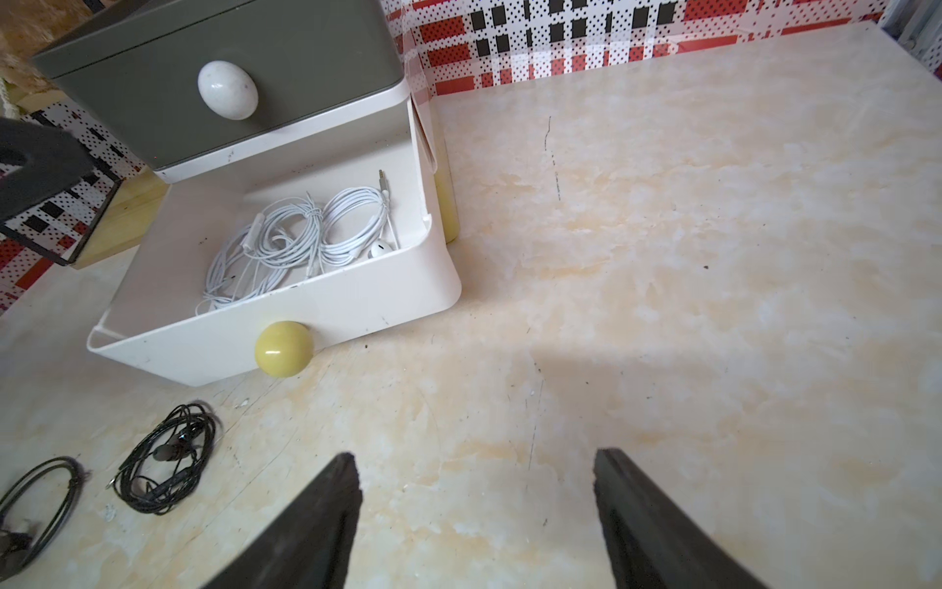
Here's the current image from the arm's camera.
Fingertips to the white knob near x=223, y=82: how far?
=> 236 millimetres
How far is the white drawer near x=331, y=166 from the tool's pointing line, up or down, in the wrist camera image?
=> up 46 millimetres
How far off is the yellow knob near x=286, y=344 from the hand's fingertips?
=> 131 millimetres
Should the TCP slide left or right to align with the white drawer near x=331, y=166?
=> left
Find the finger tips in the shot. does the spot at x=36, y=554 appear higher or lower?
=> lower
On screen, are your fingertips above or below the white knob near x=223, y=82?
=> below
